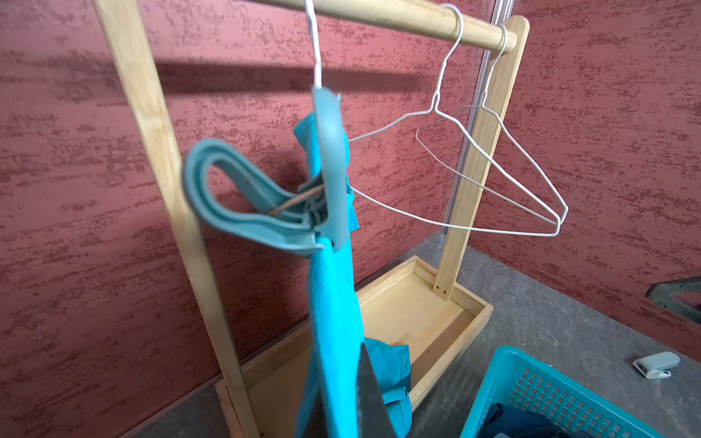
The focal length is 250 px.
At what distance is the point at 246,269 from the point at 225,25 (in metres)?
0.344

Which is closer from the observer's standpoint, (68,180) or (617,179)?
(68,180)

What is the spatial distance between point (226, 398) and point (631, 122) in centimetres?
98.4

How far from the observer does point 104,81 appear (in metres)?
0.250

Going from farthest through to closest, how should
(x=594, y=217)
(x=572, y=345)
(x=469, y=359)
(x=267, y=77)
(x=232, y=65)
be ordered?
(x=594, y=217)
(x=572, y=345)
(x=469, y=359)
(x=267, y=77)
(x=232, y=65)

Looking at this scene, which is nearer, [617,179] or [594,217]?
[617,179]

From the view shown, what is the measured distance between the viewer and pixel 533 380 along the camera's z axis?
0.426 meters

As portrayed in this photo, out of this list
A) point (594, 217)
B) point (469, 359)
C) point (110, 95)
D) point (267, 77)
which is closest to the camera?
point (110, 95)

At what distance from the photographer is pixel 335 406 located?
64 mm

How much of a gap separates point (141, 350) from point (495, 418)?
0.574 meters

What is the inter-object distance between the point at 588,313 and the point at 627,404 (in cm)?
22.7

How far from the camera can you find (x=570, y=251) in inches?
27.83

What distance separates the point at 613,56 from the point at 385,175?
0.558 metres

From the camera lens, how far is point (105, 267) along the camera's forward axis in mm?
312

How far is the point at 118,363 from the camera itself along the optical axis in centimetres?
37.0

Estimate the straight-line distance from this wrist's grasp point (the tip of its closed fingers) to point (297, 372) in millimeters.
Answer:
472

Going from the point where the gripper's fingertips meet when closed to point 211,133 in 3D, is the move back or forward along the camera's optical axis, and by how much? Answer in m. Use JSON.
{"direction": "forward", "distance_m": 0.236}

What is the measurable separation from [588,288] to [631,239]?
169 millimetres

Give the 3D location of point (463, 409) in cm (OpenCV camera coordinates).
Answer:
(21.3, 33.3, 45.4)

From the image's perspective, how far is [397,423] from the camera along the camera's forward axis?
0.385m

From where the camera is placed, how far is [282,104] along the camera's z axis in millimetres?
375

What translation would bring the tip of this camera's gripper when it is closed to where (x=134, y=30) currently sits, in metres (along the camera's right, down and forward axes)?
(-0.105, -0.137, 0.026)

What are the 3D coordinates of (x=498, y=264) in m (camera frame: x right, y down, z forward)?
(0.493, 0.144, 0.807)

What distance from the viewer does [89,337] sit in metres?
0.331

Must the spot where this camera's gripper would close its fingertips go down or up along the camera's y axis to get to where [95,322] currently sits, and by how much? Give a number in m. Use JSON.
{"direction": "down", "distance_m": 0.082}

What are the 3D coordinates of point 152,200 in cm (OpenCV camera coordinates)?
(-25.2, -2.0, 31.7)

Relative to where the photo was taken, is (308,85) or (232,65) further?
(308,85)
